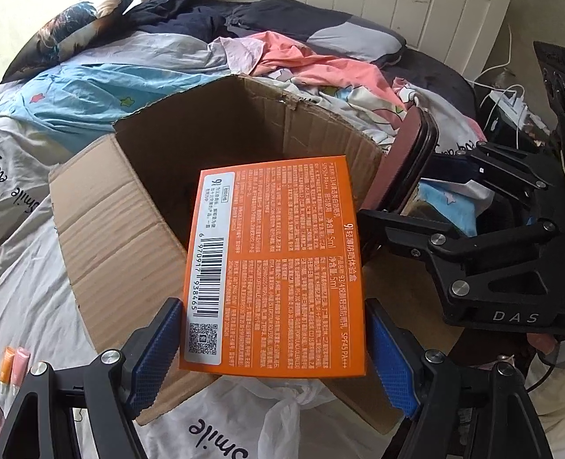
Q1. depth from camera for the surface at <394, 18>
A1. 30.4 in.

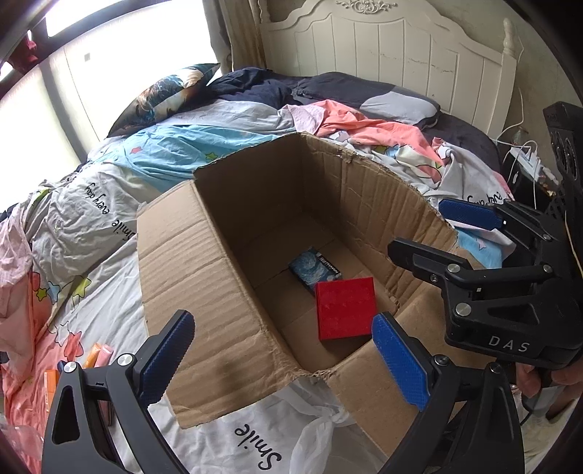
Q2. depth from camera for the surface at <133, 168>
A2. 16.7 in.

